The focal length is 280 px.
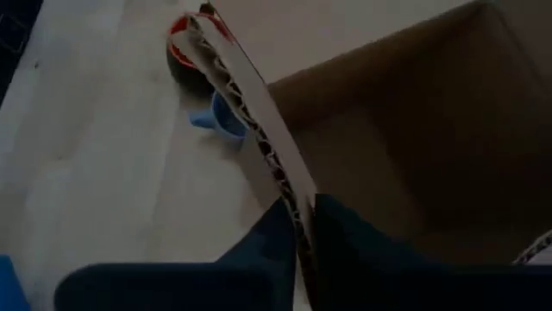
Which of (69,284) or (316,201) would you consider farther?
(316,201)

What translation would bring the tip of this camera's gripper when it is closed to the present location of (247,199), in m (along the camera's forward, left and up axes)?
(0.340, 0.060, -0.050)

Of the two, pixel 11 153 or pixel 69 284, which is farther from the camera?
pixel 11 153

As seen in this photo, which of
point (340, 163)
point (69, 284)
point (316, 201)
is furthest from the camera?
point (340, 163)

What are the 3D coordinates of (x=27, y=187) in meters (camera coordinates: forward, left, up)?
(0.387, 0.351, -0.043)

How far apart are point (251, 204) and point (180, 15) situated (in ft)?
1.160

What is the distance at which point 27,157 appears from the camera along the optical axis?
0.395 m

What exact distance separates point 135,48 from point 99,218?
0.276 metres

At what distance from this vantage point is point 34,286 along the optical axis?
365 millimetres

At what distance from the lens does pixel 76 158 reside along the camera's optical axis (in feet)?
1.339

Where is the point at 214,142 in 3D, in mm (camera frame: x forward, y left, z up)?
(458, 104, 24)

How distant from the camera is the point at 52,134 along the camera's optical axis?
1.339ft

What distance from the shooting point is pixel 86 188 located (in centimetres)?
40.2

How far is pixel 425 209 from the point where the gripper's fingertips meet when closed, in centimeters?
33.4

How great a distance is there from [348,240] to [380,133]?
0.360m

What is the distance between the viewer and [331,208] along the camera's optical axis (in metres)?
0.089

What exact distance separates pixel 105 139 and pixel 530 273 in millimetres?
488

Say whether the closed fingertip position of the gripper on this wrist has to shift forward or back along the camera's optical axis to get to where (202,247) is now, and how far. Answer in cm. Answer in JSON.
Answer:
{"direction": "forward", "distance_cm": 31.0}

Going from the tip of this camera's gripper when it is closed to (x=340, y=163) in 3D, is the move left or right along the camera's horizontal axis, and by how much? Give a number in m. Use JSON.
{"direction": "right", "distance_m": 0.075}

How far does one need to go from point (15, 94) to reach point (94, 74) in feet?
0.359

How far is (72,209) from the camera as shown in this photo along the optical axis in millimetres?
393

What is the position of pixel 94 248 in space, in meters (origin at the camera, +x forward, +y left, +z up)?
(0.388, 0.257, -0.128)

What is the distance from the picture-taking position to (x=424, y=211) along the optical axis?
379 millimetres

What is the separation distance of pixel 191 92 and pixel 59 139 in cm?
20.5

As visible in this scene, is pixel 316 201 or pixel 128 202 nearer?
pixel 316 201

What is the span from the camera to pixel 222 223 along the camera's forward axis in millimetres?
433

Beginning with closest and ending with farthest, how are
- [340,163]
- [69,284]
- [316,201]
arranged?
[69,284] → [316,201] → [340,163]
